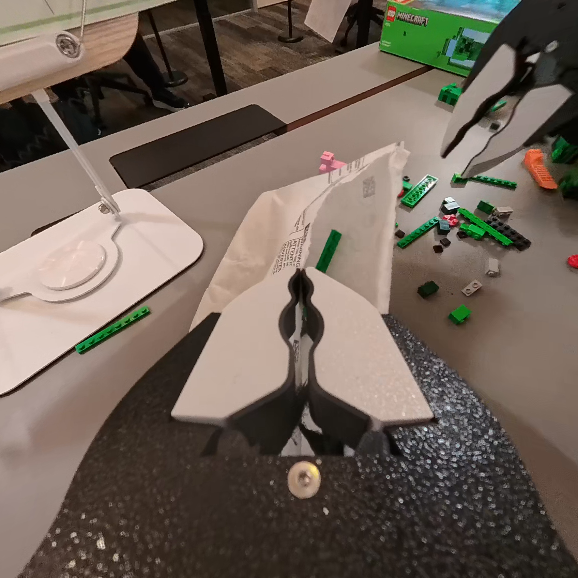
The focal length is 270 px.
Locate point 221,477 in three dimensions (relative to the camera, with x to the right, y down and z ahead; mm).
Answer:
(-12, 34, 50)

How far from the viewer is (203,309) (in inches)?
9.87

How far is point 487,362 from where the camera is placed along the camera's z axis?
0.218m

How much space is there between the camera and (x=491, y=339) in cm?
22.8

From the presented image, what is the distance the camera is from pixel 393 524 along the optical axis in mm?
44

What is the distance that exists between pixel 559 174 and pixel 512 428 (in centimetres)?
34.1

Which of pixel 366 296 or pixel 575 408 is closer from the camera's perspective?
pixel 366 296

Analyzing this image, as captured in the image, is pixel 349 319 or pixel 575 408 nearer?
pixel 349 319

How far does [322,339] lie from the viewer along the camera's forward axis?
8.5 cm

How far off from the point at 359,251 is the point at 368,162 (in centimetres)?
5.1

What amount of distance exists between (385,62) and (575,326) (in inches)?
23.42

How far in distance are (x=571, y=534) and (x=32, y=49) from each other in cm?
43.8

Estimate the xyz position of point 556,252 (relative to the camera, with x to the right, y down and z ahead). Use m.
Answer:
(0.276, -0.038, 0.272)

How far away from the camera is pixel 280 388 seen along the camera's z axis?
70mm

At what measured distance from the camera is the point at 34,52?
0.569 feet

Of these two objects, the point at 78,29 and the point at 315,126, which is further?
the point at 315,126

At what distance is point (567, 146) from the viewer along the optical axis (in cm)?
32.7
